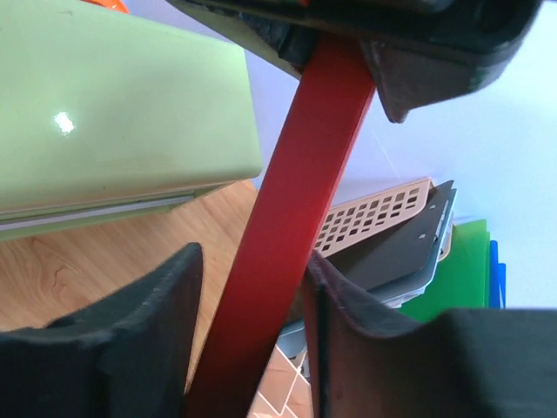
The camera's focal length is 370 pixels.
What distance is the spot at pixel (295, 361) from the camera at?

Maybe 520 mm.

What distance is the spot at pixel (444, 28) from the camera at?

Maybe 58 mm.

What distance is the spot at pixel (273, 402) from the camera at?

Maybe 478 mm.

